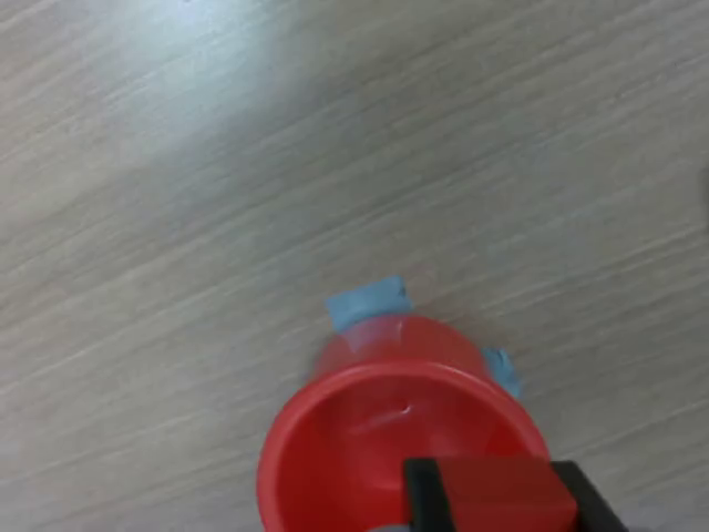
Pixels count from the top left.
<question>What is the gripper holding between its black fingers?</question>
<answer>A red block</answer>
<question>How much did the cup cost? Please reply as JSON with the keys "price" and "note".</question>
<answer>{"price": null, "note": "The photo can't show what the cup cost."}</answer>
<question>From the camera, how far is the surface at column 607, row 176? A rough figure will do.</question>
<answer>26 cm.</answer>
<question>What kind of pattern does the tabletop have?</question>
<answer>Streaky wood grain</answer>
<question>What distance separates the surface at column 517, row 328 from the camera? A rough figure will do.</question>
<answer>28 cm.</answer>
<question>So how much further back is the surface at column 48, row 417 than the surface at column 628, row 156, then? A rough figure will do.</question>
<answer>4 cm.</answer>
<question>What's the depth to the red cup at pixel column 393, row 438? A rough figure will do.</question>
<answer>29 cm.</answer>
